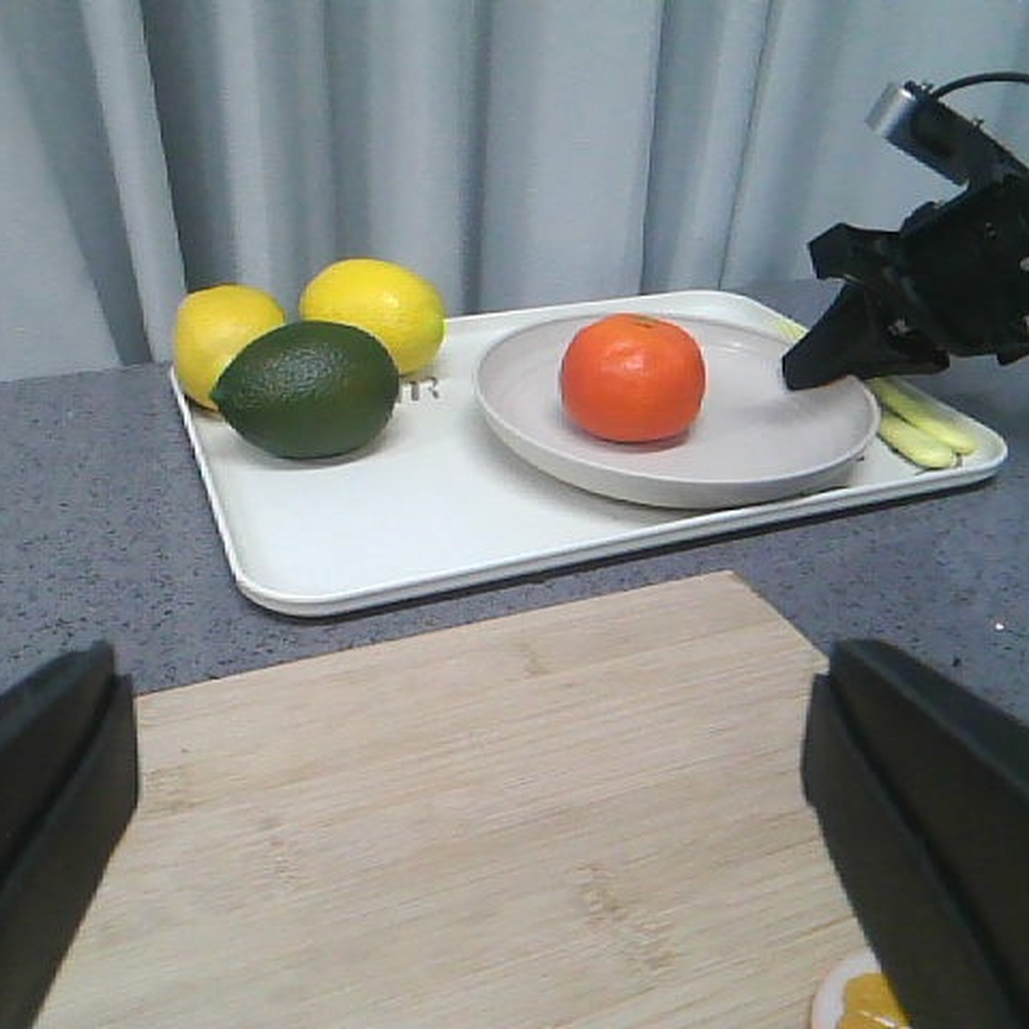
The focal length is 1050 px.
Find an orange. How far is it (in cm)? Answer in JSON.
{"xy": [633, 374], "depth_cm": 48.4}
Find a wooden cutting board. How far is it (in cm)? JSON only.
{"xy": [534, 819], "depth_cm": 29.7}
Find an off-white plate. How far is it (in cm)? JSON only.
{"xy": [762, 440], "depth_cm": 53.6}
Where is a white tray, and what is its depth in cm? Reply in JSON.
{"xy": [434, 513], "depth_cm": 46.6}
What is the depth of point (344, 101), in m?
0.644
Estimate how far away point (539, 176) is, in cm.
67.8
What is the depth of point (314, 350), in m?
0.478
